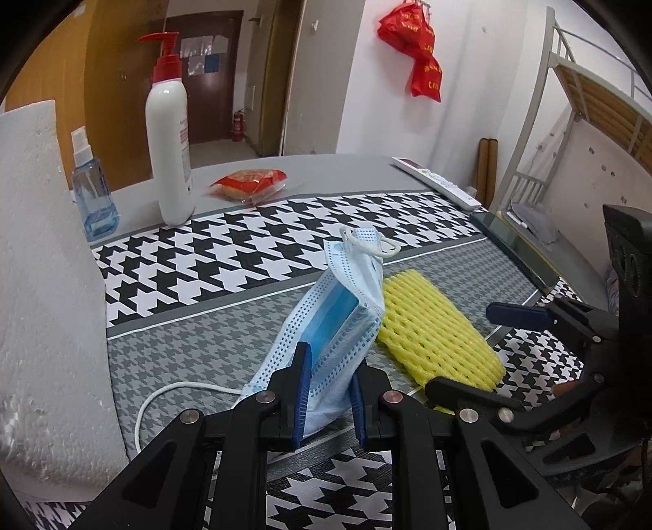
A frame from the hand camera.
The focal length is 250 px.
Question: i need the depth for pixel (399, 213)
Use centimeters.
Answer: 29.5cm.

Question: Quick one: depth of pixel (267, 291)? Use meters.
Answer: 0.178m.

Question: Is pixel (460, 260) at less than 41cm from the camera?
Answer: Yep.

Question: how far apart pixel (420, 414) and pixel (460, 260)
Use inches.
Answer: 8.7in.

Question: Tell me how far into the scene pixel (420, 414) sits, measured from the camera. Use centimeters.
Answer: 6.8cm.

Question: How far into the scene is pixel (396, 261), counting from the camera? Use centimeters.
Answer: 22.3cm.

